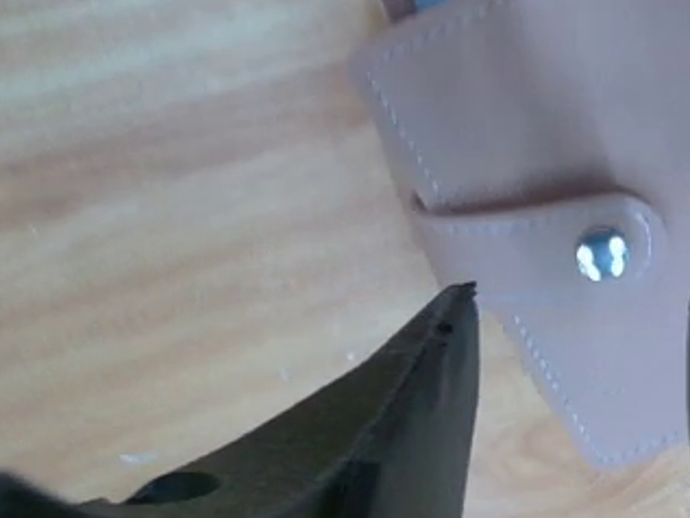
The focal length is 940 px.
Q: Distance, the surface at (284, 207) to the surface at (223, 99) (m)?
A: 0.024 meters
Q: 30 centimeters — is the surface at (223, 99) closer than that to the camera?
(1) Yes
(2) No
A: 1
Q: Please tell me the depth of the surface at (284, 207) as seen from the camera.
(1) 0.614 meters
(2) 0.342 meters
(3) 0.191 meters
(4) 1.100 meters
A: 3
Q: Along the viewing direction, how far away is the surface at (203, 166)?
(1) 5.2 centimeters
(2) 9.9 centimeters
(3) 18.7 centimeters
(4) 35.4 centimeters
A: 3
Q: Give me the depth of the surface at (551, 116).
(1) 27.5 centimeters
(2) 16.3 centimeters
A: 2
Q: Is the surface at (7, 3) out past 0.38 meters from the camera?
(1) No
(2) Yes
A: 1
